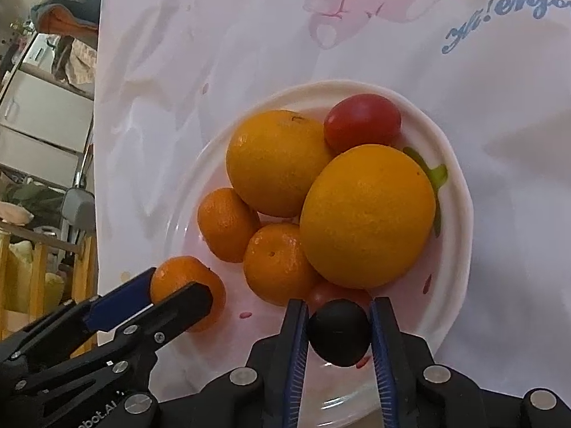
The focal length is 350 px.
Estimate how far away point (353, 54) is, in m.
0.214
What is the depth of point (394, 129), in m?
0.163
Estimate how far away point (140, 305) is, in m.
0.178
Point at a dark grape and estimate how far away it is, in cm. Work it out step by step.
Position in the image: (339, 332)
Endpoints: (317, 308), (365, 356)
Size in the image = √((365 - 317)² + (356 - 308)²) = 68 px
Physical size ≈ 2.3 cm
Distance from the camera = focal length × physical size / size in the image = 350 × 2.3 / 68 = 11.8 cm
